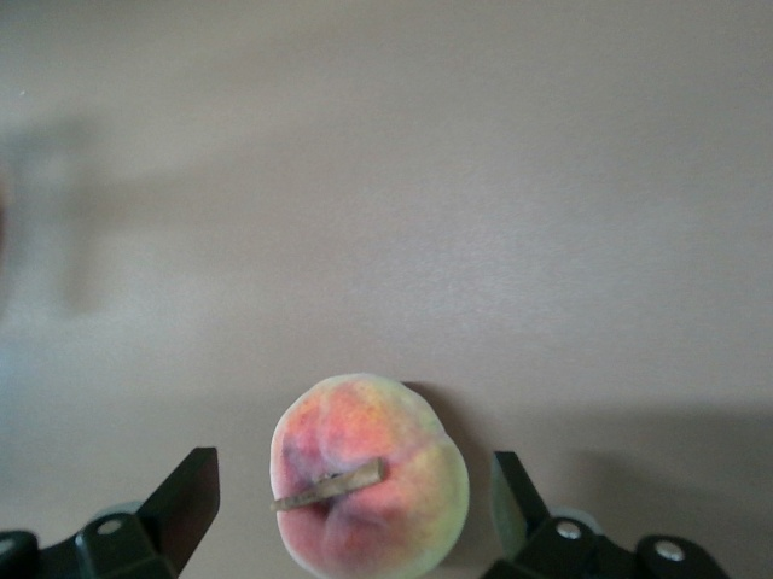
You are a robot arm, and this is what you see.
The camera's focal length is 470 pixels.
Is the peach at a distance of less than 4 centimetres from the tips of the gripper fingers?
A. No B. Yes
B. Yes
